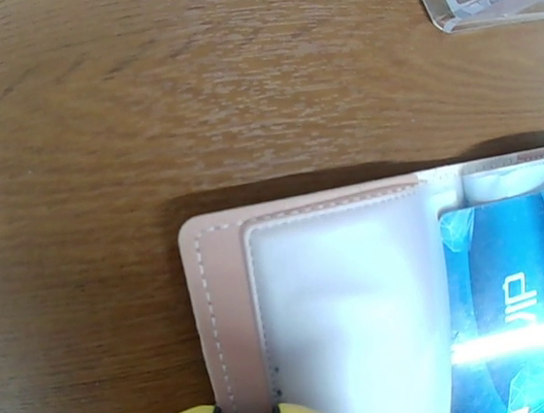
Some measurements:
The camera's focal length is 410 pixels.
| the glossy blue card at (513, 314) camera distance | 3.7 inches |
| more distant of pixel (525, 105) / the open card holder at (338, 295) | Pixel (525, 105) |
| range pixel (210, 391) to the open card holder at (338, 295) | 1.5 inches |
| line length pixel (157, 68) to the glossy blue card at (513, 314) | 4.4 inches |
| pixel (1, 357) vs pixel (455, 308) nearer | Pixel (1, 357) |
| pixel (210, 391) observed depth | 3.5 inches |
